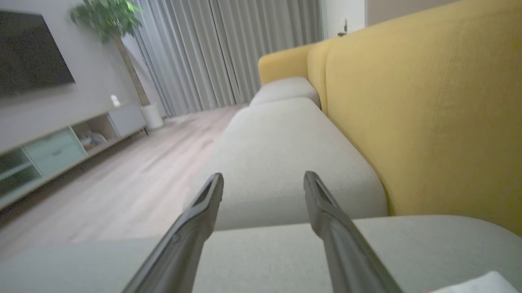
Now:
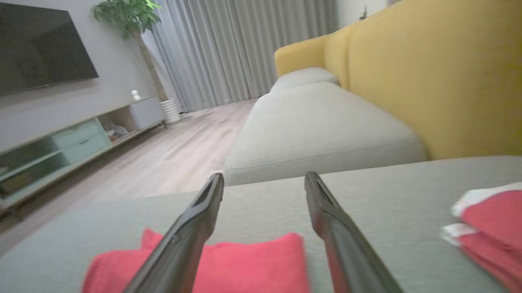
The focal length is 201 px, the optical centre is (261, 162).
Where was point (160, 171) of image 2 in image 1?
[135, 186]
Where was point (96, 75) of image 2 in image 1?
[72, 81]
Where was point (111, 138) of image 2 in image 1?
[87, 147]
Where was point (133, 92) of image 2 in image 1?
[113, 97]
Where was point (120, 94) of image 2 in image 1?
[98, 100]
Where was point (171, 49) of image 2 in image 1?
[154, 53]
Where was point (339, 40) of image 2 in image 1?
[318, 54]
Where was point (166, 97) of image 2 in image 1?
[148, 102]
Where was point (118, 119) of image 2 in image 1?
[96, 126]
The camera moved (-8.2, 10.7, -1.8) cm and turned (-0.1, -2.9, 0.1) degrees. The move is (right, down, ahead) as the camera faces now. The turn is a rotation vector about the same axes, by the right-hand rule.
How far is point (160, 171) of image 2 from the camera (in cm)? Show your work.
Same point in image 1: (135, 186)
Lens distortion: small
With the camera's turn undone = (135, 186) rotated by (0.1, 2.9, -0.1) degrees = (149, 185)
Parallax in y = 185 - 171 = 14 px
Pixels from centre = 185 - 162 = 23 px
Depth = (focal length * move down - pixels from centre * move ahead) / parallax = (201 * 10.7 - 23 * (-1.8)) / 14 = (2150.7 - (-41.4)) / 14 = 2192.1 / 14 = 156.6 cm
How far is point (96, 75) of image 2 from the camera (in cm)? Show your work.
Same point in image 1: (72, 81)
Lens distortion: too large to triangulate
Estimated depth ~ 228.6 cm
